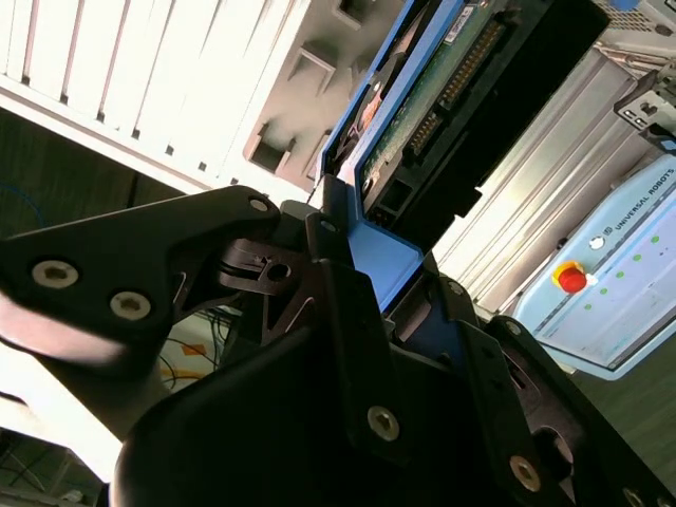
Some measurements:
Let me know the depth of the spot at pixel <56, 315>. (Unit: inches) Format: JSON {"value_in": 2.4}
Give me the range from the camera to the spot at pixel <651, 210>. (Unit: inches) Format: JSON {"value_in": 18.1}
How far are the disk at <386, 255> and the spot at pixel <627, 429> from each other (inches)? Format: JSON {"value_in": 96.2}
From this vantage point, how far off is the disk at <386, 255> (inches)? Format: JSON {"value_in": 5.1}
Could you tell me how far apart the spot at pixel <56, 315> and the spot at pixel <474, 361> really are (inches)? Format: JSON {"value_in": 3.1}
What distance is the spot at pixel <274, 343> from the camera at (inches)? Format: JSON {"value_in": 3.2}
